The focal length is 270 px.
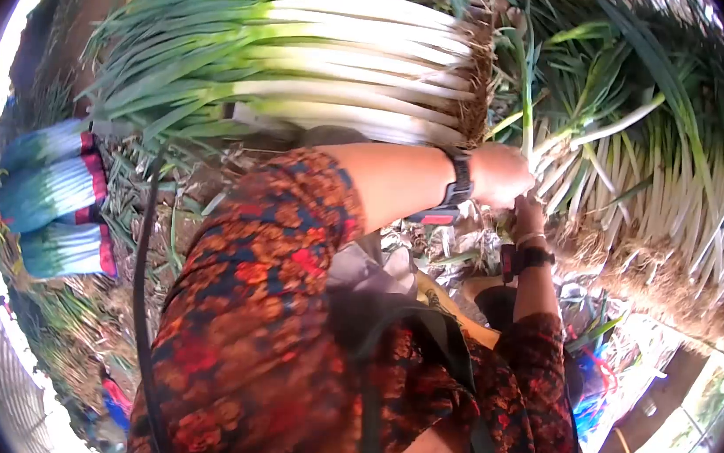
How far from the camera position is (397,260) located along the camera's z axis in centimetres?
41.9

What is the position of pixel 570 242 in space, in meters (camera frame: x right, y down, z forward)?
(0.592, 0.050, 0.601)

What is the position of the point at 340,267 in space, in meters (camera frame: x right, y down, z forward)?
(-0.026, 0.051, 0.330)

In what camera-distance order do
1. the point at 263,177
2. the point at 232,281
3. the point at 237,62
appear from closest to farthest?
the point at 232,281 → the point at 263,177 → the point at 237,62

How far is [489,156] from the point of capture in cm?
28.4

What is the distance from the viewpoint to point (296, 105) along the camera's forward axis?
0.385m

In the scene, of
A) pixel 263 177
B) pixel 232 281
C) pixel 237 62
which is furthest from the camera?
pixel 237 62

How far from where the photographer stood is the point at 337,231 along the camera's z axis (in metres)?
0.231

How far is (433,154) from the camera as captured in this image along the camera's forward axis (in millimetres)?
254

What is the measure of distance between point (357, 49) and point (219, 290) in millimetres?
393

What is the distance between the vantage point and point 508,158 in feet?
0.957

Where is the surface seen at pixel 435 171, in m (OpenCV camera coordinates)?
(0.073, -0.054, 0.257)

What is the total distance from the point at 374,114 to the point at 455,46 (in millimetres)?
178

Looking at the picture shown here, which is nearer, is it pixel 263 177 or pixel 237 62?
pixel 263 177

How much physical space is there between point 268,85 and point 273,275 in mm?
343

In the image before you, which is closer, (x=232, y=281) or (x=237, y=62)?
(x=232, y=281)

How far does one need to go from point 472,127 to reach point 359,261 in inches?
10.44

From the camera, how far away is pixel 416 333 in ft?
0.868

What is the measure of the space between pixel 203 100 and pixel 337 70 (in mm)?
232

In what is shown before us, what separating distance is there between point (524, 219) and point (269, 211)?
46.0 cm

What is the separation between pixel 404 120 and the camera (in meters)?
0.397

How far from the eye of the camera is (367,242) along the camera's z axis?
333 mm
